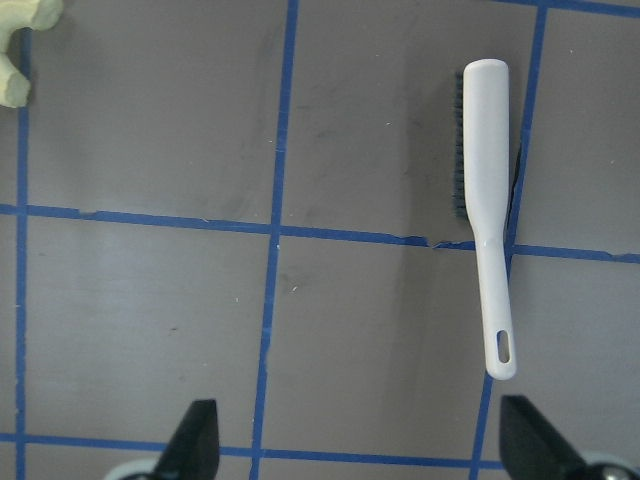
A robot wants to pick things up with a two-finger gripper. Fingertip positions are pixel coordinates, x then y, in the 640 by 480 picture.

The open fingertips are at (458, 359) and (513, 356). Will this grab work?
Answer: No

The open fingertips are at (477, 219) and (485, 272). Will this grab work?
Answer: No

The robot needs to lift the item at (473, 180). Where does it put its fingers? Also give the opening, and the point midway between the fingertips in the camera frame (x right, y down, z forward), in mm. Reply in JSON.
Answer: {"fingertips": [[436, 211], [516, 219]], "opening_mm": 77, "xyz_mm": [147, -25, 439]}

